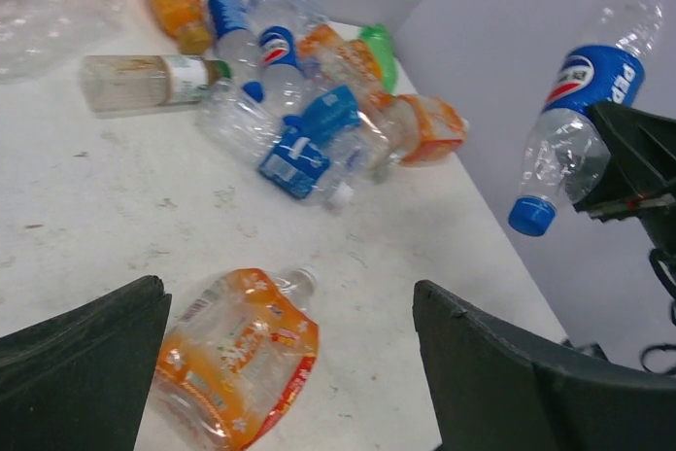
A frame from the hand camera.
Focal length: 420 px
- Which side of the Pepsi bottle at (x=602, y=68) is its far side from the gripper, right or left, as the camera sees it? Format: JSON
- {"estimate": "right"}
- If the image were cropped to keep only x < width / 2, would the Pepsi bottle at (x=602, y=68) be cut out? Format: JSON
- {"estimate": "yes"}
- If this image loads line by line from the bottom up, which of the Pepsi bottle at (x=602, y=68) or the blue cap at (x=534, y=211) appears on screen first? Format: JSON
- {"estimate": "the blue cap"}
